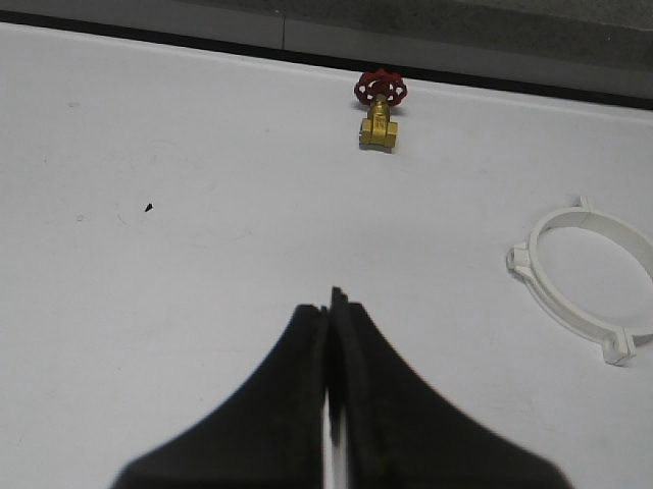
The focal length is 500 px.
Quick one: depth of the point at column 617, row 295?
40.6 centimeters

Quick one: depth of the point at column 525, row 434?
32.7 centimeters

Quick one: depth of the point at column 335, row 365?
10.9 centimeters

